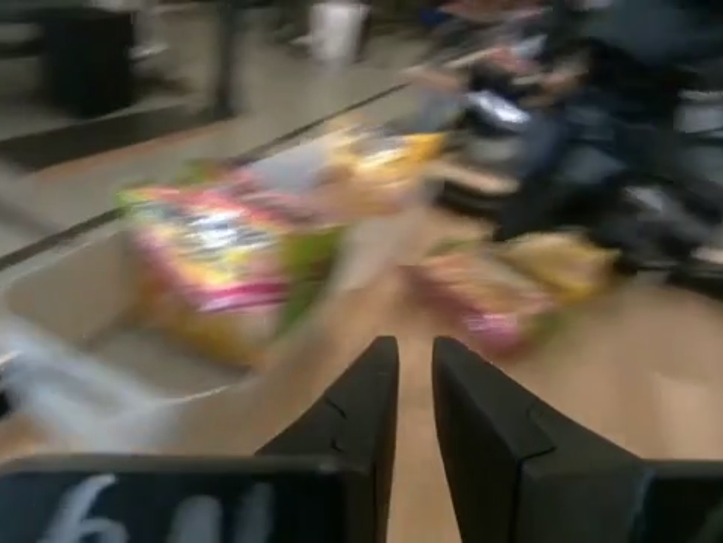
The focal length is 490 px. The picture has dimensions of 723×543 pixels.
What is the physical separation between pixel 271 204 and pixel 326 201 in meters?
0.202

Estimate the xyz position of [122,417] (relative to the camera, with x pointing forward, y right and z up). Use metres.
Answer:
(0.237, -0.115, -0.070)

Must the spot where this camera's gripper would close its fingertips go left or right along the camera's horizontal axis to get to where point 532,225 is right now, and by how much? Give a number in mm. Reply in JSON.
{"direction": "right", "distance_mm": 90}

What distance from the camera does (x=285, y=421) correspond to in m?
0.319

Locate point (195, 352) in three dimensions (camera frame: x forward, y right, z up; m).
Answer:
(0.347, -0.117, -0.057)

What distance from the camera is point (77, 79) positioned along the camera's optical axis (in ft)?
9.373

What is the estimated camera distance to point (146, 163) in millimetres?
2666

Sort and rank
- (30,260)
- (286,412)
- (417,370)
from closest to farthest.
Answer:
(286,412) < (417,370) < (30,260)

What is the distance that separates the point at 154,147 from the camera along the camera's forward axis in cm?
285.8

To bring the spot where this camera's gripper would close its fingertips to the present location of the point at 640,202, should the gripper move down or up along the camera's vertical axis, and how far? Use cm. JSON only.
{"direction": "up", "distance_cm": 6.1}

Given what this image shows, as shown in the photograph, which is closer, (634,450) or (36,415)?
(36,415)

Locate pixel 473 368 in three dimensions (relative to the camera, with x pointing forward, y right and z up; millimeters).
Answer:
(87, 20, -17)

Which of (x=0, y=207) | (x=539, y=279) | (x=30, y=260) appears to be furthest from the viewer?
(x=0, y=207)

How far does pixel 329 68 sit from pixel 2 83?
9.954ft

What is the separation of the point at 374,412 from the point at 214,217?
0.852ft

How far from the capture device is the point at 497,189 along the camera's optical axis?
28.62 inches

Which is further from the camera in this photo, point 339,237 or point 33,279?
point 339,237

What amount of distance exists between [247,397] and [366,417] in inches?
8.92

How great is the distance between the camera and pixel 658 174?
0.273 meters

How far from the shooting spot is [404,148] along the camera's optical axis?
0.529 m

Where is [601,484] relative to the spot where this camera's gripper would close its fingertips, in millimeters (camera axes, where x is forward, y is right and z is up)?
(-67, 8, 1)

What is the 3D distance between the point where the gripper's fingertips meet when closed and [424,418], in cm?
24.9

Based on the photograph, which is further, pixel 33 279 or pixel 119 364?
pixel 119 364

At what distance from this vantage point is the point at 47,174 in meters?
2.368

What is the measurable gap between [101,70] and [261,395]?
334.5 cm

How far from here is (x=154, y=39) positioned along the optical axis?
4.361 m

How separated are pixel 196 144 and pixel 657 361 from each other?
3.002 meters
